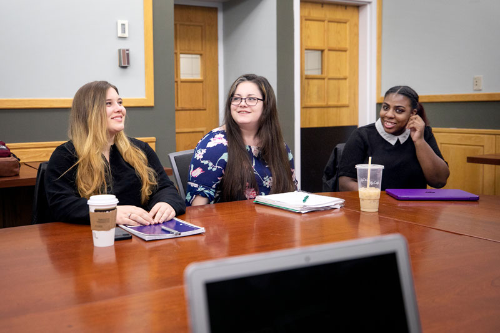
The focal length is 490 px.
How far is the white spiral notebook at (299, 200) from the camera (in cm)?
182.2
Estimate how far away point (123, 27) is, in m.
3.896
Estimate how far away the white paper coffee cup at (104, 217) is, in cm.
130.8
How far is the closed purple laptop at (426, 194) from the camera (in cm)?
199.0
